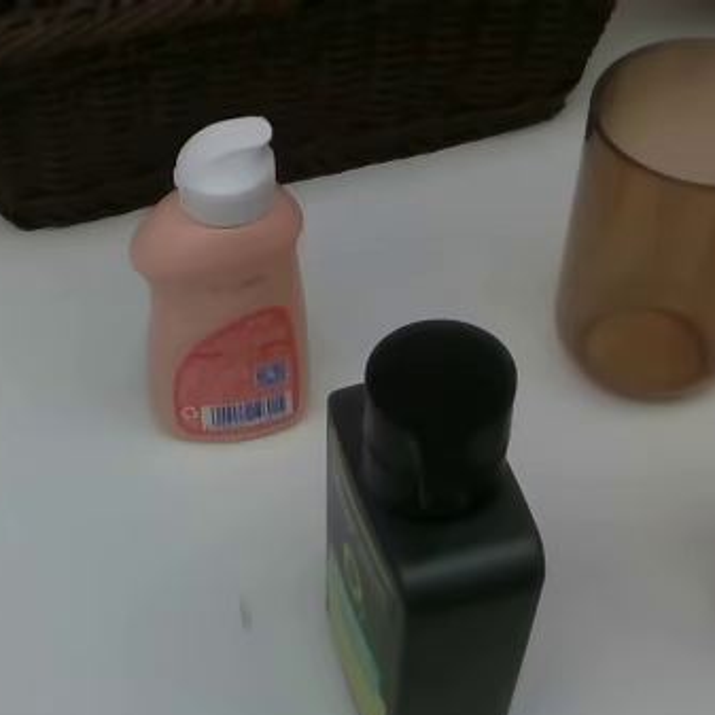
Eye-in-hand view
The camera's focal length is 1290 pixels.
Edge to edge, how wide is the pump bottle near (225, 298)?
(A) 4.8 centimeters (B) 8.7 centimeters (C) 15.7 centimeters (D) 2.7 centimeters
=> A
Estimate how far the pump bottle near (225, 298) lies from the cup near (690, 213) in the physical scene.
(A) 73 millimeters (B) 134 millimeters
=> B
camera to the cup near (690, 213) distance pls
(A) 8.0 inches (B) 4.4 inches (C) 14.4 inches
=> C
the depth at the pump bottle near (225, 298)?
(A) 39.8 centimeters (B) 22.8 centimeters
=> A
